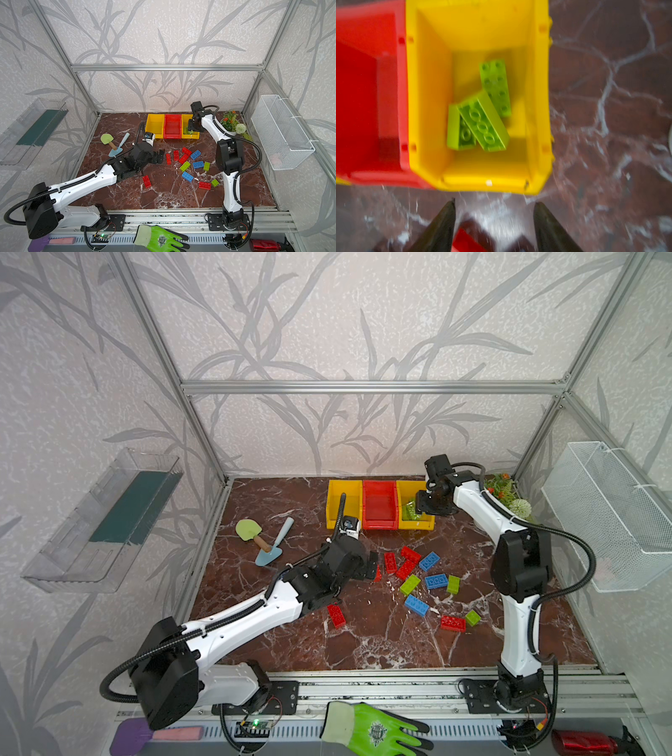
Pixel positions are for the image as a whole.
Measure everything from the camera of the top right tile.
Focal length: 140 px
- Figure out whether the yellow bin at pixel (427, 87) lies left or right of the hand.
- left
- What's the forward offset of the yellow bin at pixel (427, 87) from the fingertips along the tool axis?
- ~7.3 centimeters
